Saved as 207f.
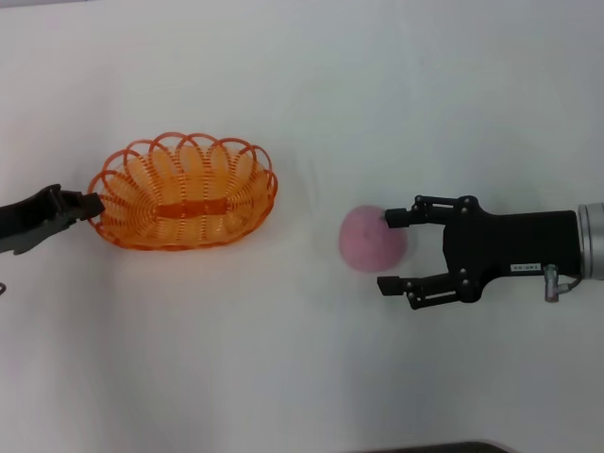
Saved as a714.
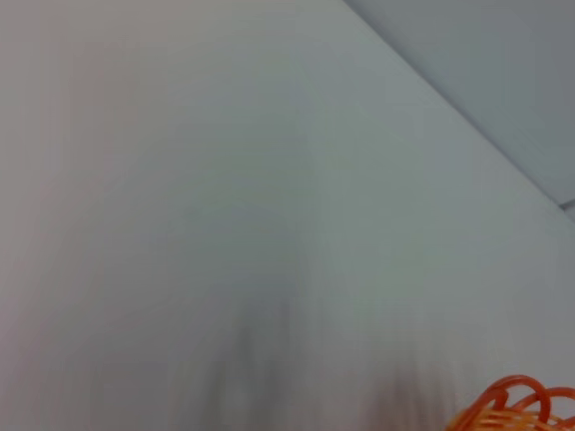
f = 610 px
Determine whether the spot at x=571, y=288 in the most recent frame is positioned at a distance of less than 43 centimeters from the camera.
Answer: Nope
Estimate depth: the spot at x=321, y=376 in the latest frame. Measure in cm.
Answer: 25
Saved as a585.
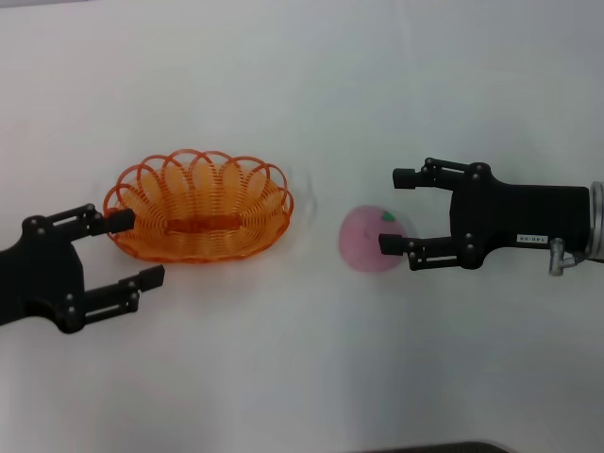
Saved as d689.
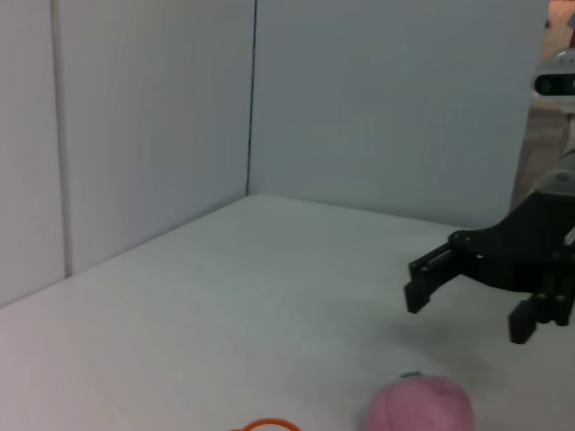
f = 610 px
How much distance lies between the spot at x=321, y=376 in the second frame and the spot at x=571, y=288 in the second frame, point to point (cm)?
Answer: 39
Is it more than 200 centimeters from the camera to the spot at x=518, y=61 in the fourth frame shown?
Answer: Nope
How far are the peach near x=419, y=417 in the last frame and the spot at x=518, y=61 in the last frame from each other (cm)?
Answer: 60
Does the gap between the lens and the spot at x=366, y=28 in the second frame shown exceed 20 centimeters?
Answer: Yep
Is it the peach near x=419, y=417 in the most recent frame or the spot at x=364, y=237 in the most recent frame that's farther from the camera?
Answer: spot at x=364, y=237 in the most recent frame
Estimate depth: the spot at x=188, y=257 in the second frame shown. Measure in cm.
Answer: 23
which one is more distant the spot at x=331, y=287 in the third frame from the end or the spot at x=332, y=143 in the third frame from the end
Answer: spot at x=332, y=143 in the third frame from the end
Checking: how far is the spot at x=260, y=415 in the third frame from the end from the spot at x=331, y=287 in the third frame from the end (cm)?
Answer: 8
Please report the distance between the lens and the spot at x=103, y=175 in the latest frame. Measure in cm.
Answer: 66
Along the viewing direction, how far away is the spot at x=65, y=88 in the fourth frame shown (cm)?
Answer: 58
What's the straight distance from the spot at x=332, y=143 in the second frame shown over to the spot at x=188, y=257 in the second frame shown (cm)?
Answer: 14
